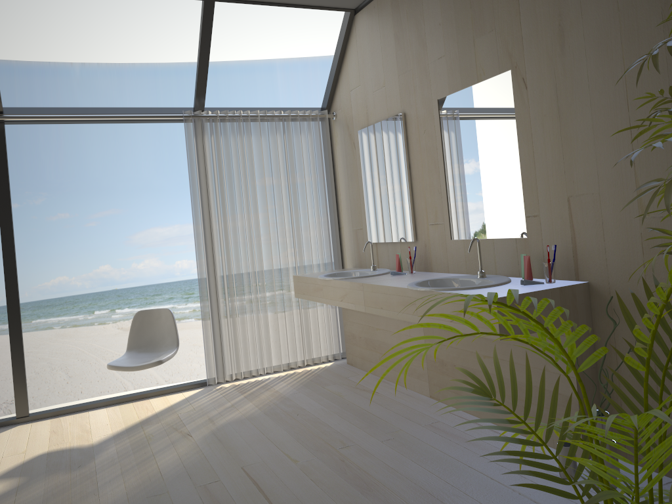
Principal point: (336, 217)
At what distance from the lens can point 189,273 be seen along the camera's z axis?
14316 mm

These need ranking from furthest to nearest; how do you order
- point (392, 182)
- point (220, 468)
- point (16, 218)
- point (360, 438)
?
point (16, 218) → point (392, 182) → point (360, 438) → point (220, 468)

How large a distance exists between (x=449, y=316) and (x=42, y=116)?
3.69 m

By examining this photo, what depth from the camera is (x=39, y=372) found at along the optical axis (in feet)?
42.8

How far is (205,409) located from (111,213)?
11.0 meters

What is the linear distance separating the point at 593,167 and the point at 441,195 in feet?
3.77

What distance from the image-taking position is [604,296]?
2.55 metres

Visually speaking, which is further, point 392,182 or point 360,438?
point 392,182

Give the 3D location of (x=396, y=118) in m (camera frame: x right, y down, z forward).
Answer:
(0.41, -0.67, 3.97)

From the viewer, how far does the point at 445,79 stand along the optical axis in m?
3.47

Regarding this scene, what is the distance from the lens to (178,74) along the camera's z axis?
14416 millimetres

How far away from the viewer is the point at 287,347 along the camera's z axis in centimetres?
460

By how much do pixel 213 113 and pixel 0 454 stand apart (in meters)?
2.66

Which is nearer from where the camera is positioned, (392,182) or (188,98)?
(392,182)

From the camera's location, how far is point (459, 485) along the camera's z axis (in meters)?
2.43

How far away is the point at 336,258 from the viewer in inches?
191

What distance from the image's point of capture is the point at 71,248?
13455 millimetres

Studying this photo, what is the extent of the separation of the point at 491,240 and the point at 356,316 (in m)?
1.62

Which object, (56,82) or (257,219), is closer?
(257,219)

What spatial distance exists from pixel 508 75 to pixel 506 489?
76.7 inches

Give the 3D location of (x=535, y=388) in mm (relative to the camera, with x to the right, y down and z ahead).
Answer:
(961, 822, 2793)

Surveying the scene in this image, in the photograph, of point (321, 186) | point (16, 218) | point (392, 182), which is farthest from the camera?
point (16, 218)

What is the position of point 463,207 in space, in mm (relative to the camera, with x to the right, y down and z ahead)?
(751, -59, 3416)
